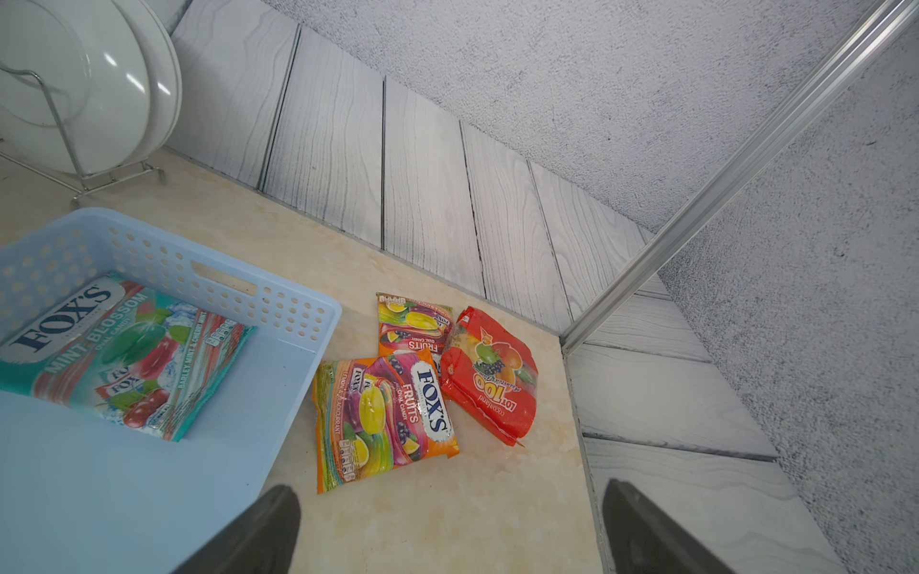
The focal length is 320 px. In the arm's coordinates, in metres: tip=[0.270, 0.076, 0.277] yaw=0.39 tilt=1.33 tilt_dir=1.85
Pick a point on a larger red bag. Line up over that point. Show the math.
Larger red bag: pixel (491, 379)
Where the gripper would land: below the image
Gap right in the image ≈ 0.147 m
Gap up in the image ≈ 0.221 m
Image right, in the arm's axes = (cos(yaw), sin(yaw)) = (cos(0.39), sin(0.39)) = (0.925, 0.380)
Image up, in the arm's axes = (-sin(yaw), cos(yaw)) = (-0.380, 0.925)
Move = gap right × image right + gap up × image up = 0.147 × (0.925, 0.380) + 0.221 × (-0.380, 0.925) = (0.052, 0.260) m
Goal = tip + move = (0.270, 0.076) + (0.052, 0.260) = (0.322, 0.336) m
Distance to move = √(0.052² + 0.260²) = 0.265 m
Lined up to begin with (within 0.02 m)? 0.265 ≥ 0.02, so no
